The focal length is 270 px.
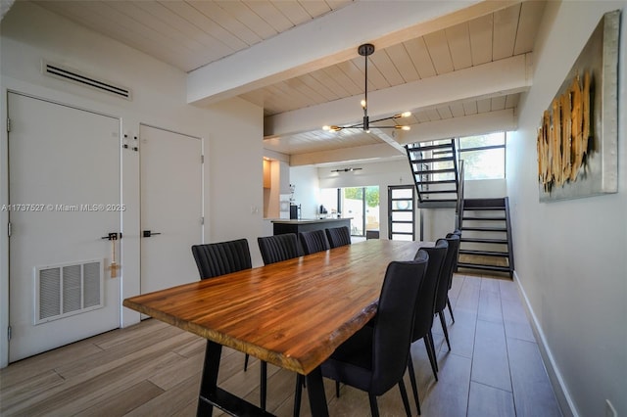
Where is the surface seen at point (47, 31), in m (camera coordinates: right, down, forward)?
(-2.23, -1.48, 2.29)

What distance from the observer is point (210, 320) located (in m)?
1.09

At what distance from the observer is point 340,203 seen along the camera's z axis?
1062 centimetres

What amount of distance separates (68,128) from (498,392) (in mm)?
3924

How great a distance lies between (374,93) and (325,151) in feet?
12.1

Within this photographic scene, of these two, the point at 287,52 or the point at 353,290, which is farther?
the point at 287,52

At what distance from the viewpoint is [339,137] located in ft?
19.5

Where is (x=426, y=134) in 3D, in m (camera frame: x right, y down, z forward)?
(2.06, -1.35, 4.99)

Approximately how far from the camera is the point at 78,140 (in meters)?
2.48

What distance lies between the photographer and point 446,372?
6.55 ft

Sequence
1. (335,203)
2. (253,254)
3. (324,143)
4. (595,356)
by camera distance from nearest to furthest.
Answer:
(595,356), (253,254), (324,143), (335,203)

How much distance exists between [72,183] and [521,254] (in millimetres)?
5243

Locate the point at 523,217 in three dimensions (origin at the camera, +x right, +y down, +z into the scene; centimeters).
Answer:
(268, 12, 349)

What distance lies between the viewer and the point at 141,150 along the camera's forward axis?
115 inches

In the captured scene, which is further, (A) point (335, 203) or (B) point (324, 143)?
(A) point (335, 203)

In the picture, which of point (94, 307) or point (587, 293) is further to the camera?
point (94, 307)

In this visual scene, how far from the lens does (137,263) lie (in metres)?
2.86

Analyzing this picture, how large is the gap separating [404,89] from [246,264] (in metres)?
2.85

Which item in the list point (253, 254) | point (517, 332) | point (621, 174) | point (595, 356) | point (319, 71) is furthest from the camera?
point (253, 254)

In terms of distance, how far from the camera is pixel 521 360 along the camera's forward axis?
84.4 inches

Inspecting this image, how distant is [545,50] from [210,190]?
3.64 meters

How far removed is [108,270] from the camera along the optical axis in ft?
8.74

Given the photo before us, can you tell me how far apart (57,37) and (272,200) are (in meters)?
4.84
